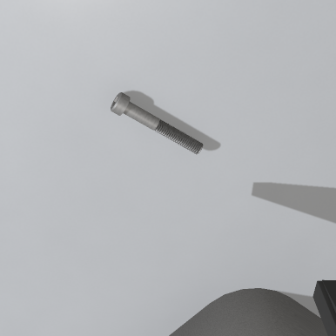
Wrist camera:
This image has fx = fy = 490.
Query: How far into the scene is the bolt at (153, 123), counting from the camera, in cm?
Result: 17.8 centimeters
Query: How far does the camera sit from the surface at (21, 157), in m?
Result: 0.189 meters
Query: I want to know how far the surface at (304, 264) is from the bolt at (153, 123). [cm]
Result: 10.2 centimeters
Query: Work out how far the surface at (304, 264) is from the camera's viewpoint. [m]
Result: 0.225 meters
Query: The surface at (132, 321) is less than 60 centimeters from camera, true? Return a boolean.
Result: true
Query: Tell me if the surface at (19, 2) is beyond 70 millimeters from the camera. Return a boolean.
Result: true
